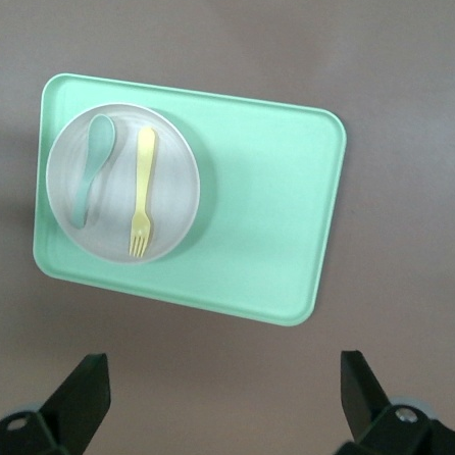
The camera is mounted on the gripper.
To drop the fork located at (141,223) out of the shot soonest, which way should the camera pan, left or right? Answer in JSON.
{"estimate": "right"}

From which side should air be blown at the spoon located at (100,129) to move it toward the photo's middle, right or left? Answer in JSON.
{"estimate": "left"}

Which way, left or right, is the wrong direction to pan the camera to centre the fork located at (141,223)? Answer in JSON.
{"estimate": "right"}

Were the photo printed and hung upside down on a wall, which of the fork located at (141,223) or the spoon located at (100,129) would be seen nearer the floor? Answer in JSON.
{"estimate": "the spoon"}

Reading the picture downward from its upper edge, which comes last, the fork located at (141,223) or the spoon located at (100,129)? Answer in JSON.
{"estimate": "the fork"}

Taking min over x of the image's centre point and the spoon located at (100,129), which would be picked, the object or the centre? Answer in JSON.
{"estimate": "the object"}

